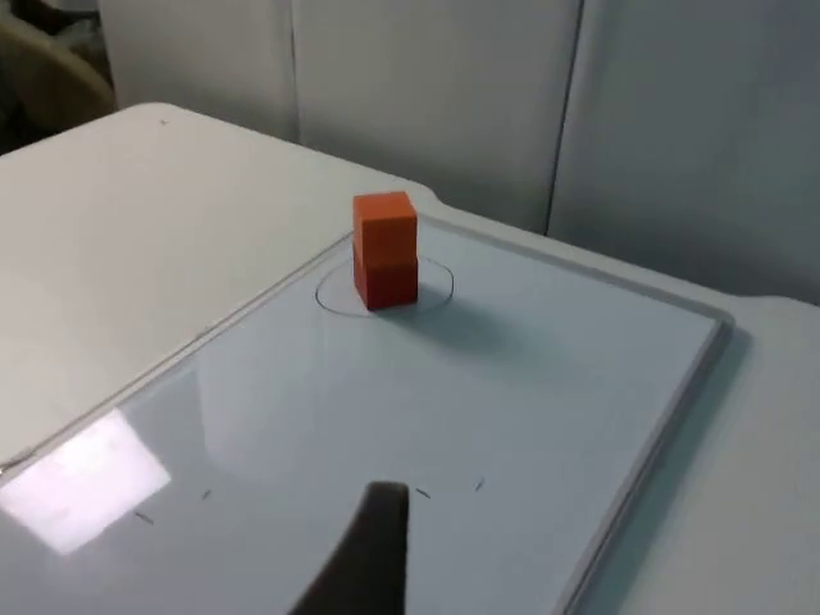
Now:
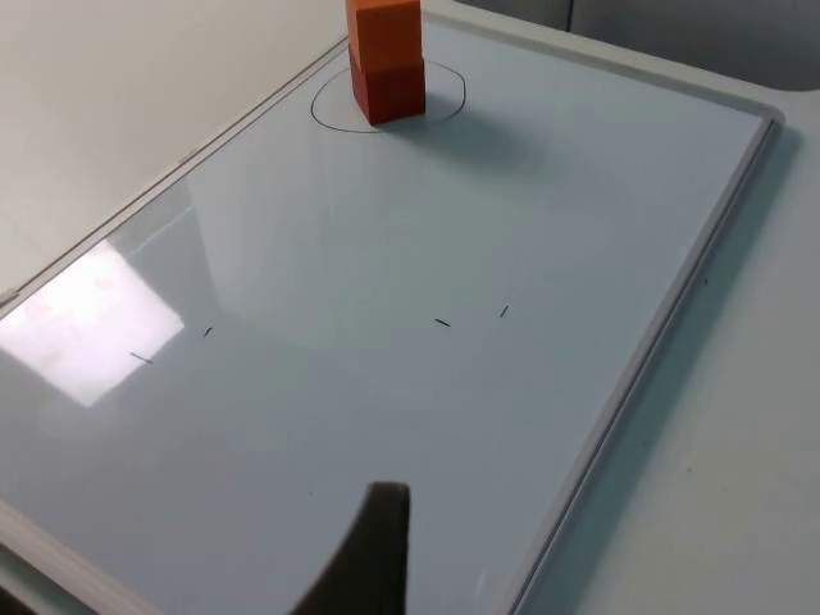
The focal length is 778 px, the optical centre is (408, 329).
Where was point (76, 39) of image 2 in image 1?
[110, 224]
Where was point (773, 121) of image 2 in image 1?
[724, 322]
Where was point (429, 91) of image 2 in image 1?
[421, 283]
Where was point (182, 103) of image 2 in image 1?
[200, 284]
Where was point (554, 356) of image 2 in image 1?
[525, 531]
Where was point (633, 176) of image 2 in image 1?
[601, 366]
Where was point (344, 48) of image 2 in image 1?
[347, 244]
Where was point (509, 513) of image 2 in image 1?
out of view
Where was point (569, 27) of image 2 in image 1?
[546, 231]
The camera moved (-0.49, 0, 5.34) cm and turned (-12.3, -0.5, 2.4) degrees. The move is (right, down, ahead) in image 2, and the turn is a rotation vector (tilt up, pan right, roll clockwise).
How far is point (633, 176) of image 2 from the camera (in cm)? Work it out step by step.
In image 1: (601, 366)
Lens distortion: small
With the camera's turn undone = (601, 366) rotated by (12.3, 0.5, -2.4) degrees = (609, 189)
Disparity in x = 609 - 633 = -24 px
Pixels from centre = 609 - 408 = 201 px
Depth = (focal length * move right - pixels from centre * move ahead) / disparity = (778 * (-0.49) - 201 * 5.34) / (-24) = (-381.22 - 1073.34) / (-24) = -1454.56 / (-24) = 60.6 cm
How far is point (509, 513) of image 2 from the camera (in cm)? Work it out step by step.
In image 1: out of view, so can't triangulate
Estimated depth ≈ 41.3 cm
